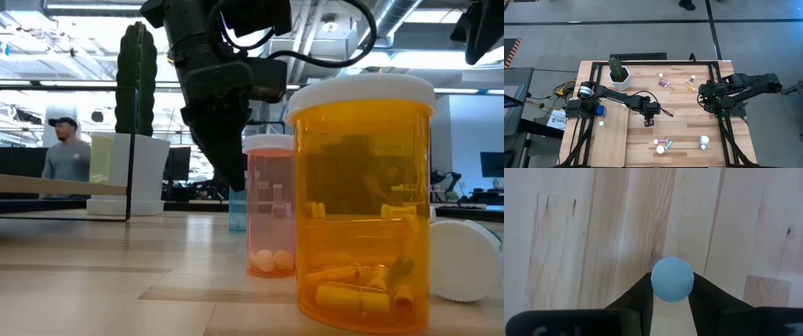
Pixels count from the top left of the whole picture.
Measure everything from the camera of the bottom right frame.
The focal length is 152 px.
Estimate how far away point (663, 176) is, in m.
0.147
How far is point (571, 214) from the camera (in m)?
0.149
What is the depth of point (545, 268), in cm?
15.2
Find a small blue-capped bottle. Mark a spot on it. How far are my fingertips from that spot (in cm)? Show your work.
Where the fingertips would meet: at (669, 280), depth ≈ 11.0 cm
Small blue-capped bottle: at (672, 280), depth ≈ 8.6 cm
Ahead = object depth - fingertip depth = 8.6 - 11.0 = -2.4 cm
Right of the fingertips ≈ 0.0 cm
Down from the fingertips ≈ -0.4 cm
Total distance = √(ahead² + right² + down²) = √((-2.4)² + 0.0² + (-0.4)²) = 2.4 cm
